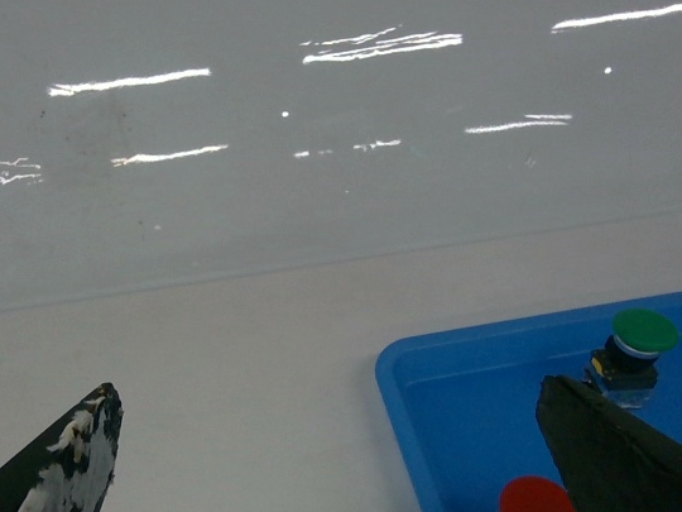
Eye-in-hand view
Input: Position of the green-capped button w.r.t. the fingertips, camera axes x right, y down, z forward, in centimetres.
Output: [22.8, 0.4, 23.9]
